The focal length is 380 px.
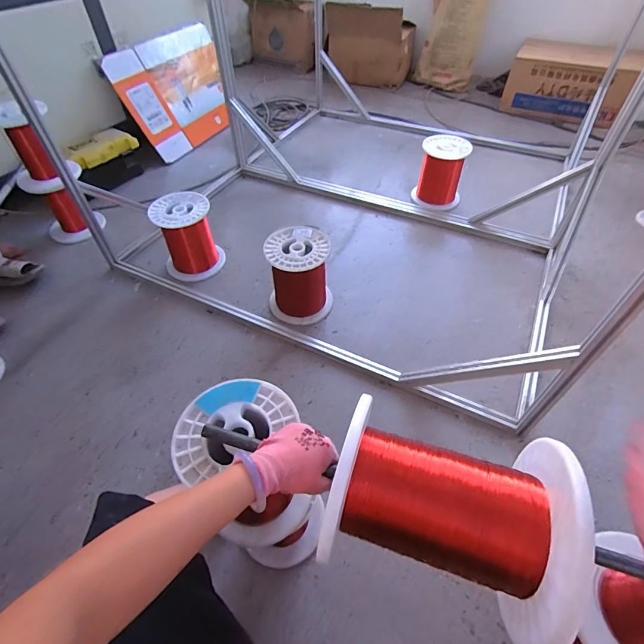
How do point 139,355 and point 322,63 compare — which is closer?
point 139,355

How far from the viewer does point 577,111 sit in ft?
6.96

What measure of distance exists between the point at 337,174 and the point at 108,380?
1.29 m

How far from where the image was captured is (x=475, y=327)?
3.962ft

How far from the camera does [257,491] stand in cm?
40.2

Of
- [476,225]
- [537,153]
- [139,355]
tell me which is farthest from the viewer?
[537,153]

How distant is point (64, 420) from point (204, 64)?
1.96m

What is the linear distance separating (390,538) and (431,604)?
18.70 inches

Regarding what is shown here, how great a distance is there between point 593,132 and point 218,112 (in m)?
1.82

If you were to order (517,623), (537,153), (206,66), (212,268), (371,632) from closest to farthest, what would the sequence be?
(517,623) < (371,632) < (212,268) < (537,153) < (206,66)

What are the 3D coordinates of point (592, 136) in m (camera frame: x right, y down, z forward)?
(1.184, -0.811, 1.648)

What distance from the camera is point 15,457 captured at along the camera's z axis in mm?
950

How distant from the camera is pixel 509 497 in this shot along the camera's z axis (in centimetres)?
39.4

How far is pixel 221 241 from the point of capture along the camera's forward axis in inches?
58.89

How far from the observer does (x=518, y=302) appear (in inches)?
49.36

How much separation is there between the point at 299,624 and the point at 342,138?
2066mm

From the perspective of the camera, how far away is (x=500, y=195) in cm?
163.3

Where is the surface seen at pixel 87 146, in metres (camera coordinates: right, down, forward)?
(-1.010, -0.755, 1.624)

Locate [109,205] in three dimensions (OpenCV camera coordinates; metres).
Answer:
(-0.961, -0.524, 1.701)

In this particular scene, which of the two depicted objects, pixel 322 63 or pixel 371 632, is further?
pixel 322 63

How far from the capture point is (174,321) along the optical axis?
1.21 metres

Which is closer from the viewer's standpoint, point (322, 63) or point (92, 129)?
point (92, 129)

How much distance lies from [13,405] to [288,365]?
745 millimetres
